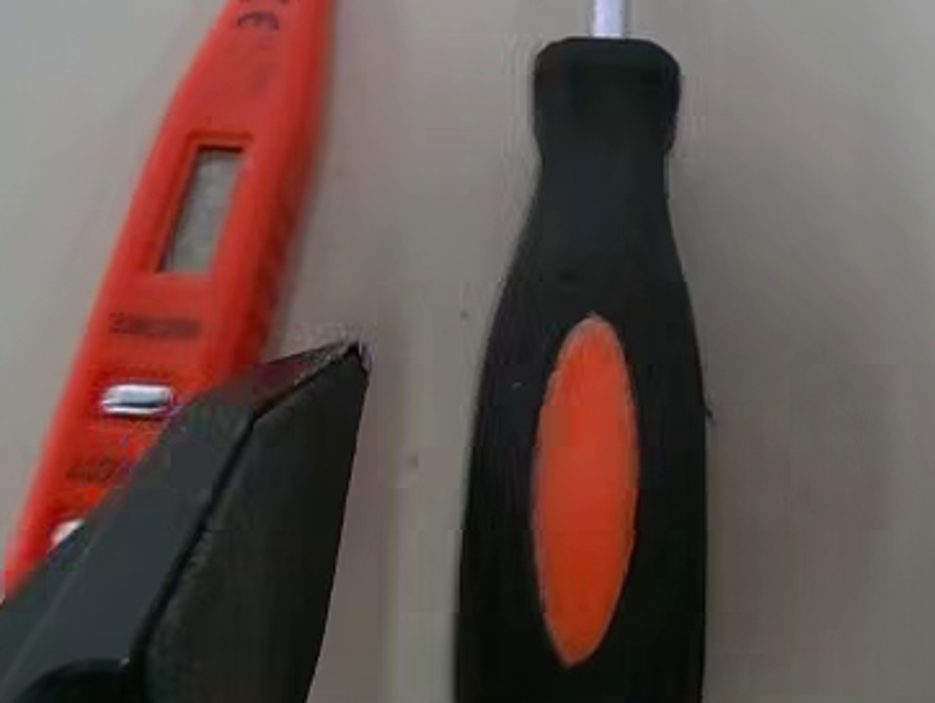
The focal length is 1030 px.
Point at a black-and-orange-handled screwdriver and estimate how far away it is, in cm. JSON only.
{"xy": [582, 567], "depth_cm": 8.9}
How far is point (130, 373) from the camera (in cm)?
10.1
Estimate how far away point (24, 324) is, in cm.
11.7
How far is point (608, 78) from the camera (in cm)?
11.2
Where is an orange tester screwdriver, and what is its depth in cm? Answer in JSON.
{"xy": [197, 264], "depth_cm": 10.8}
